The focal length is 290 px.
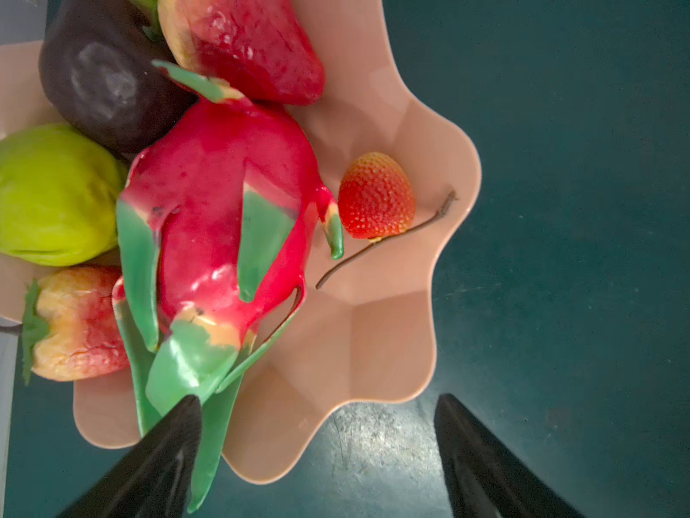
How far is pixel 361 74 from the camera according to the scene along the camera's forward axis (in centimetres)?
14.5

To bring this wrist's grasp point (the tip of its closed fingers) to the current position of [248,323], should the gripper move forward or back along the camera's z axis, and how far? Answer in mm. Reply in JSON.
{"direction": "forward", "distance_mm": 27}

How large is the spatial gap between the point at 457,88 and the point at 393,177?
99 mm

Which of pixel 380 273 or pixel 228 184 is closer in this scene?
pixel 228 184

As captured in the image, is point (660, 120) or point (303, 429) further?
point (660, 120)

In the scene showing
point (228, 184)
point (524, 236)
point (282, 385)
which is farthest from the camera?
point (524, 236)

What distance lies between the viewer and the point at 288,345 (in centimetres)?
19.1

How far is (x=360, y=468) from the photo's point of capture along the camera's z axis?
23.6 centimetres

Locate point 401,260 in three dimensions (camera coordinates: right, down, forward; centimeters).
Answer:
(3.0, 0.0, 16.3)

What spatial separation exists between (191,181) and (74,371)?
0.113 m

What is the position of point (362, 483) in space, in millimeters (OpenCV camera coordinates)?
(13, 168, 238)

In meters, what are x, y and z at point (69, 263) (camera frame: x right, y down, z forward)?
(-0.136, 0.002, 0.130)

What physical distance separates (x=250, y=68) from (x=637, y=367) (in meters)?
0.303

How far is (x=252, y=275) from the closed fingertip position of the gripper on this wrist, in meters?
0.052

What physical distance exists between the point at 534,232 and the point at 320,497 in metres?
0.250

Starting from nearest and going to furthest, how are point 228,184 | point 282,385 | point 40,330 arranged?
point 228,184 < point 40,330 < point 282,385

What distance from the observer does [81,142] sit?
0.118 metres

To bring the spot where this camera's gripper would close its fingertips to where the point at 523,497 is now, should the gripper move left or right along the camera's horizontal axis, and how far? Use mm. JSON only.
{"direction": "right", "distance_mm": 47}

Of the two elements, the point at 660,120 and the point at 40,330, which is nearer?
the point at 40,330

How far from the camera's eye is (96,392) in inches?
6.12

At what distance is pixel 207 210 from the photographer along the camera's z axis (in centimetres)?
10.3

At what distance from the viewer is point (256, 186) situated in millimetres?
106

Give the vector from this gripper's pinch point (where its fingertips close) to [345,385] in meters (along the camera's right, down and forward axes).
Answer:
(0.009, 0.018, 0.074)

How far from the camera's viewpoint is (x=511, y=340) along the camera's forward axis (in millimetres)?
220

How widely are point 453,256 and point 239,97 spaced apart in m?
0.163

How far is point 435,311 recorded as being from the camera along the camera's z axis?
216mm

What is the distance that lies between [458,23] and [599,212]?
14.7 centimetres
